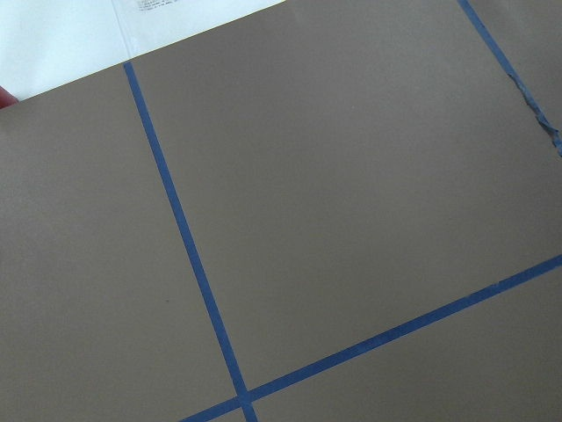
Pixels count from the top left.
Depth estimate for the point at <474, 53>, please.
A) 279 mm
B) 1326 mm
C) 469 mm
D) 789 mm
C

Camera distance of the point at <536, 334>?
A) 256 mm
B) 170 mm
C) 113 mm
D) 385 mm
D

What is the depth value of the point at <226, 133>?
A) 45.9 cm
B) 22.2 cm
A

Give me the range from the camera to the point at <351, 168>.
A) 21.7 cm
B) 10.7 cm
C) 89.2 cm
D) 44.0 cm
D

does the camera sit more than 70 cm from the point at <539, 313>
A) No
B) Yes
A

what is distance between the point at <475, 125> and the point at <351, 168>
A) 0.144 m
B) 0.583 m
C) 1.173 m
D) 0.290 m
A

